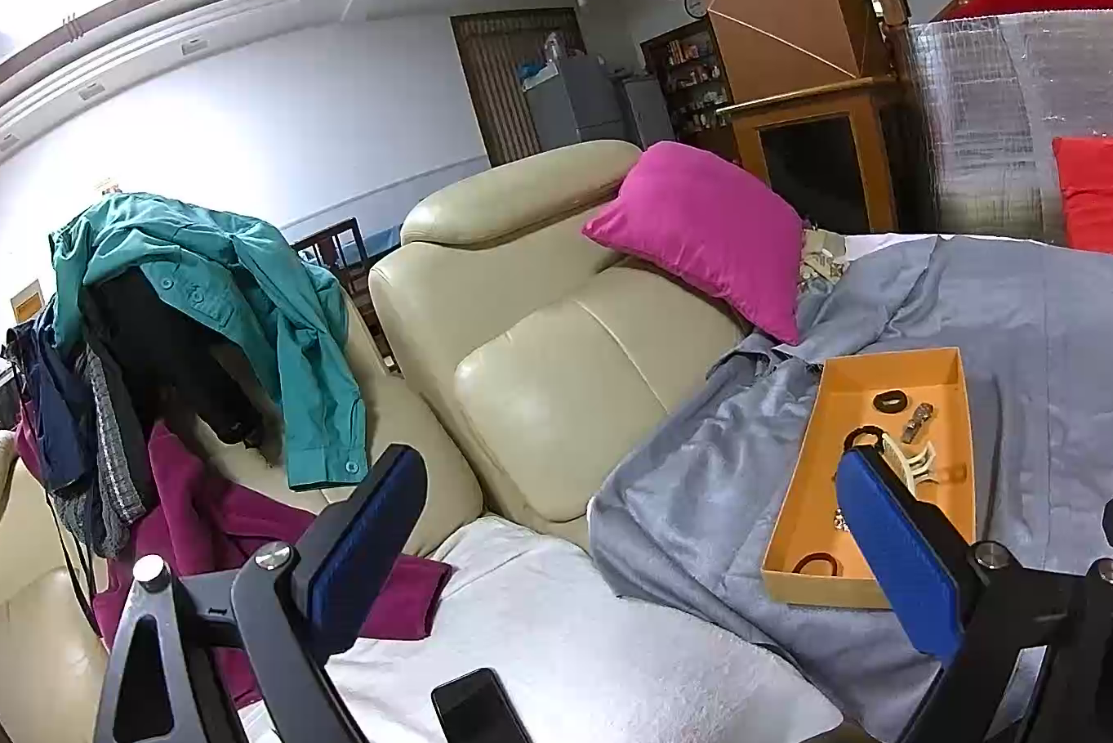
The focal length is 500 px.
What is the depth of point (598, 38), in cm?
518.4
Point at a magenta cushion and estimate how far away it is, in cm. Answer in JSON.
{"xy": [689, 212], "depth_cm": 81.0}
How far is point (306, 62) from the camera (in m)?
3.16
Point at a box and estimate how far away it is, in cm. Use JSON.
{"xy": [929, 374], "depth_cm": 60.5}
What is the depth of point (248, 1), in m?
2.32
